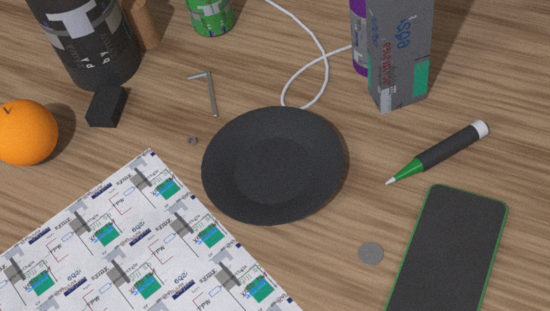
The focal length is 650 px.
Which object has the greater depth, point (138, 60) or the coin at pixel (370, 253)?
Point (138, 60)
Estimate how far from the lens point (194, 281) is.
60.6cm
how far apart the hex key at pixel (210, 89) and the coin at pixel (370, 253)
26.9cm
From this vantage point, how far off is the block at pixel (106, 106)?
72.4cm
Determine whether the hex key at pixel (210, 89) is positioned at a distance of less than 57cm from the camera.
Nope
